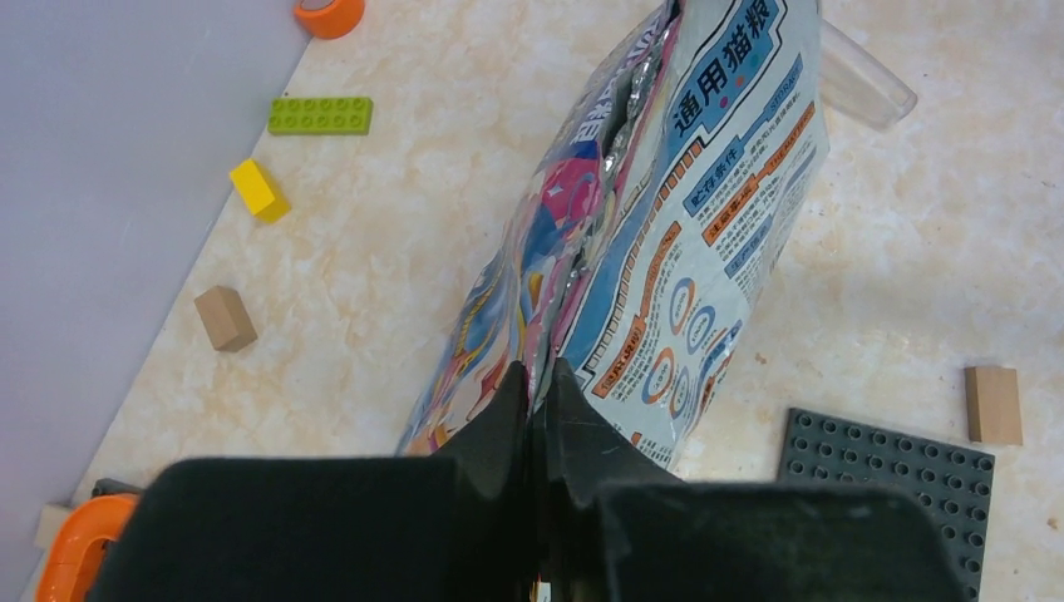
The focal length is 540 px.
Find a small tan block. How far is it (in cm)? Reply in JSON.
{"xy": [220, 306], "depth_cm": 44.8}
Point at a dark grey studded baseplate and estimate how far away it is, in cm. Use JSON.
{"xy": [840, 450], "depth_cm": 36.8}
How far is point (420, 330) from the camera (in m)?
0.44
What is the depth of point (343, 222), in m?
0.47
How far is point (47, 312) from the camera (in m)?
0.39
